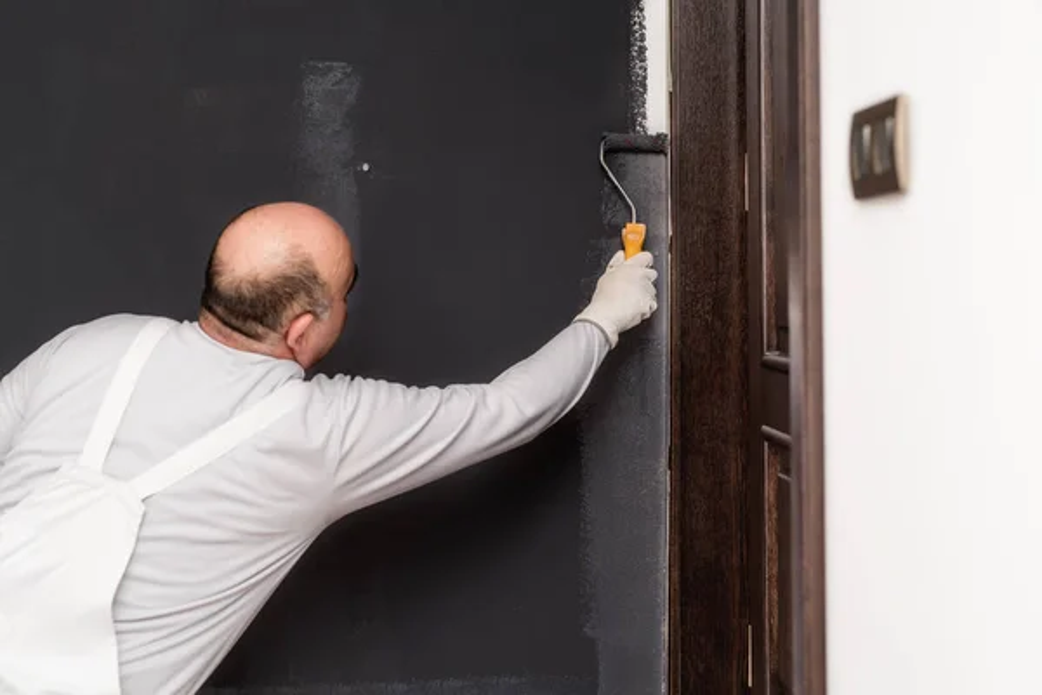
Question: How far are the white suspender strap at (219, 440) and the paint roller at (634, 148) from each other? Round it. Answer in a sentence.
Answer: From the white suspender strap at (219, 440) to the paint roller at (634, 148) it is 72 cm.

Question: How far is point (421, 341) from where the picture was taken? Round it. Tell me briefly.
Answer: Point (421, 341) sits 205 cm from the camera.

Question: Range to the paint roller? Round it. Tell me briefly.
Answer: The paint roller sits 203 cm from the camera.

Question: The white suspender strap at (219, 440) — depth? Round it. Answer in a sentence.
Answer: The camera's distance to the white suspender strap at (219, 440) comes out to 166 cm.

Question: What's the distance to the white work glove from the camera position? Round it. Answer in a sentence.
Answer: Looking through the camera, the white work glove is about 192 cm away.

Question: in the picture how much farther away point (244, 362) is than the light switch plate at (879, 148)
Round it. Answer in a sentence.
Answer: Measured from the camera, point (244, 362) sits behind the light switch plate at (879, 148) by 33 cm.

